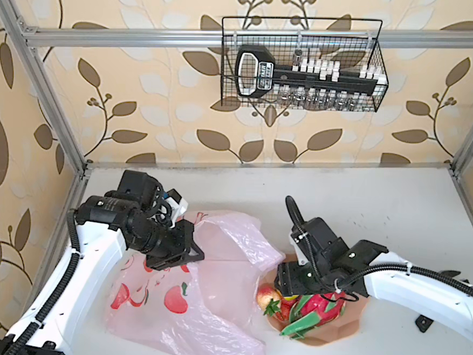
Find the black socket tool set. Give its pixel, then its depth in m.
(306, 81), 0.857 m
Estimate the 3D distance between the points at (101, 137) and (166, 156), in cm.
20.0
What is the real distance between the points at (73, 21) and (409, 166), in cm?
102.2
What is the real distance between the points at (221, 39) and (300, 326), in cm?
65.9
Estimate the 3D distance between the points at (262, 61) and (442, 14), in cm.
43.7
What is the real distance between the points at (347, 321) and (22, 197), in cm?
83.0
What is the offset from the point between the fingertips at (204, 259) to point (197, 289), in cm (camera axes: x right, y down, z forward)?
-0.7, 5.0, -4.9
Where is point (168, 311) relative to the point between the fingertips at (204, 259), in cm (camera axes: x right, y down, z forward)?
-6.5, 9.3, -3.5
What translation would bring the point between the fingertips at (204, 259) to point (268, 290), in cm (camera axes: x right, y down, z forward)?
13.1, 7.6, 6.4
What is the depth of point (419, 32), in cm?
93.3
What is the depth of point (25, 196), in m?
0.985
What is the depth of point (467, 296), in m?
0.498
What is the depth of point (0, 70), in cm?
89.0
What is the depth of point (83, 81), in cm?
103.9
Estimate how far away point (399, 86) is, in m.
1.050
